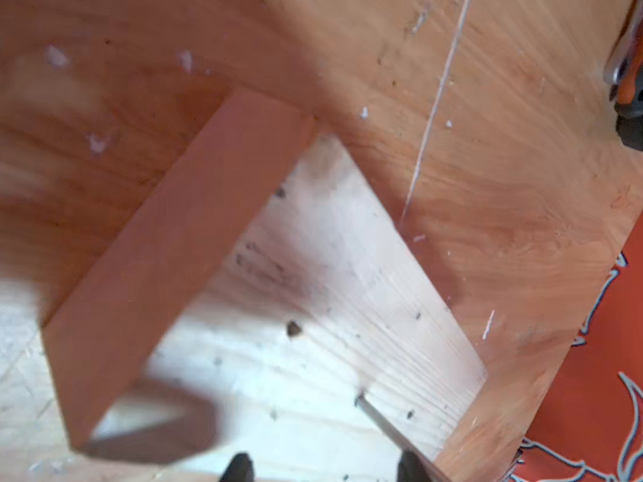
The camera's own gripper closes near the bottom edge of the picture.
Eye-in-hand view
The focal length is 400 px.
<question>Fingertips: closer than 100 mm to the block at (322, 286)?
(A) Yes
(B) No</question>
<answer>A</answer>
<question>Is the gripper more to the left than the thin nail at (390, 429) is?
(A) Yes
(B) No</question>
<answer>A</answer>
